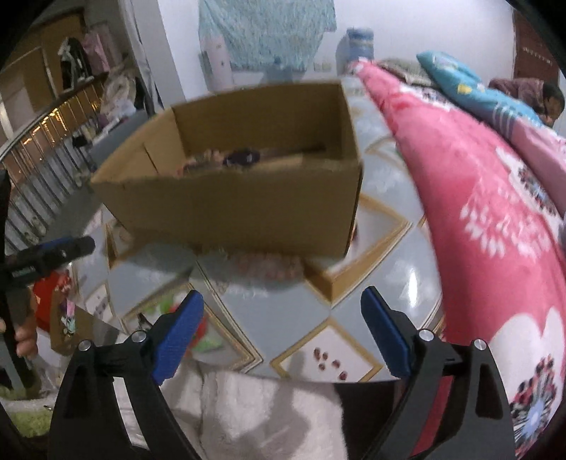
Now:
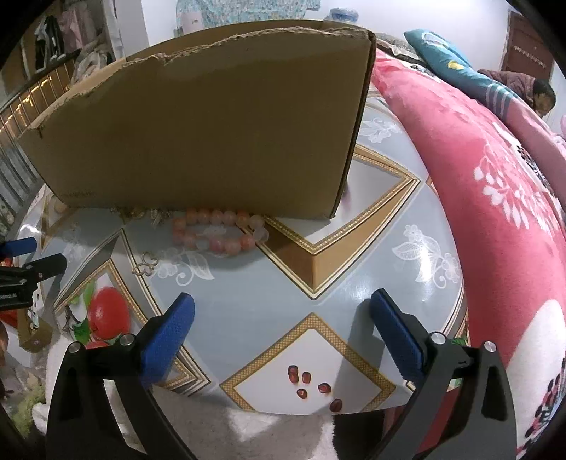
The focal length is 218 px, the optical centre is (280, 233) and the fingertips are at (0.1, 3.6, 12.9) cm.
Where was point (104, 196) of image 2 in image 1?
[177, 236]
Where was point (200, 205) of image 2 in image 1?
[257, 249]
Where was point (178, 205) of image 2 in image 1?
[241, 247]
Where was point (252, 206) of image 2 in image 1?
[291, 250]
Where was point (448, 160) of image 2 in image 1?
[440, 201]
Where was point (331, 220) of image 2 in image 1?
[345, 257]
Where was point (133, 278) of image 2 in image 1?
[210, 296]
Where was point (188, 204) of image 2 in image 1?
[248, 248]
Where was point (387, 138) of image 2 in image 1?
[391, 188]
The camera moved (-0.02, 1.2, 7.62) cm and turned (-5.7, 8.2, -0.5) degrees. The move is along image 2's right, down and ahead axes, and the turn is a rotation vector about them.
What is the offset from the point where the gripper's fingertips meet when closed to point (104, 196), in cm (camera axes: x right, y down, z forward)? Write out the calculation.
Same point in image 1: (177, 236)
Lens distortion: too large to triangulate
Depth: about 13.7 cm
Right of the camera: about -14.8 cm
Down from the camera: about -3.2 cm
Offset = (right, down, depth) - fingertips = (-14.8, -3.2, 13.7) - (0.1, 3.6, 12.9) = (-14.9, -6.8, 0.8) cm
Is that point where the fingertips would close? no
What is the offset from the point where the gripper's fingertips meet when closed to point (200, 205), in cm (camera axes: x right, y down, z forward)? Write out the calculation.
Same point in image 1: (257, 249)
Lens distortion: too large to triangulate
Depth: about 13.9 cm
Right of the camera: about -5.4 cm
Down from the camera: about -1.9 cm
Offset = (right, down, depth) - fingertips = (-5.4, -1.9, 13.9) - (0.1, 3.6, 12.9) = (-5.5, -5.5, 1.0) cm
Is that point where the fingertips would close? no
